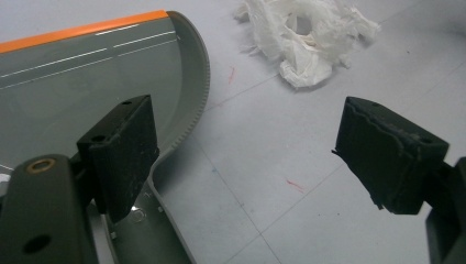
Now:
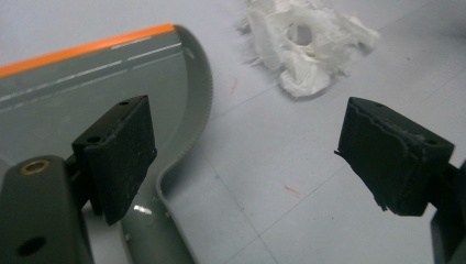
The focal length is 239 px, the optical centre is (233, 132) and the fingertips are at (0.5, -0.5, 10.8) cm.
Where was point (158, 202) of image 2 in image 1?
[151, 197]
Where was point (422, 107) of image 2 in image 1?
[424, 100]
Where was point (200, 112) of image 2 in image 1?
[196, 101]
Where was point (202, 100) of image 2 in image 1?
[198, 90]
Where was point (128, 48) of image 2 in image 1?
[116, 35]
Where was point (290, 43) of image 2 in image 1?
[290, 31]
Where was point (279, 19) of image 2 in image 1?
[279, 6]
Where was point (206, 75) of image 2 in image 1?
[202, 64]
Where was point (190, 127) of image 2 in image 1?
[185, 116]
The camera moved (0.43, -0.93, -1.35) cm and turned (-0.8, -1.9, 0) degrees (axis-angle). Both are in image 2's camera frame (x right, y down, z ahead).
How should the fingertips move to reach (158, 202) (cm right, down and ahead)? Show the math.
Same point in image 1: (151, 197)
Lens distortion: small
With the camera's turn undone = (151, 197) rotated by (0.8, 1.9, 0) degrees = (160, 193)
Parallax in y = 193 - 202 = -9 px, too small to triangulate
Depth by eye ≈ 14.7 cm
Right of the camera = (x - centre x) · depth / focal length = (158 - 233) · 14.7 / 239 = -4.6 cm
Down from the camera = (y - centre y) · depth / focal length = (202 - 132) · 14.7 / 239 = 4.3 cm
From the fingertips = (right, down, depth) - fingertips = (-4.6, 4.3, 14.7) - (0.5, -0.5, 10.8) = (-5.1, 4.8, 3.9) cm
Is that point where the fingertips would close? no
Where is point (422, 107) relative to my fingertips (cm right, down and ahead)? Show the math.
Same point in image 1: (424, 100)
Lens distortion: small
With the camera's turn undone = (424, 100) rotated by (0.8, 1.9, 0) degrees = (438, 96)
Parallax in x = 438 - 422 = 16 px
Pixels from centre = 438 - 233 = 205 px
Depth = (focal length · move right - pixels from centre · move ahead) / parallax = (239 · 0.43 - 205 · (-1.35)) / 16 = (102.77 - (-276.75)) / 16 = 379.52 / 16 = 23.7 cm
Right of the camera ≈ 19.0 cm
Down from the camera ≈ -2.5 cm
From the fingertips = (right, down, depth) - fingertips = (19.0, -2.5, 23.7) - (0.5, -0.5, 10.8) = (18.5, -2.0, 12.9) cm
Is that point where the fingertips would close? no
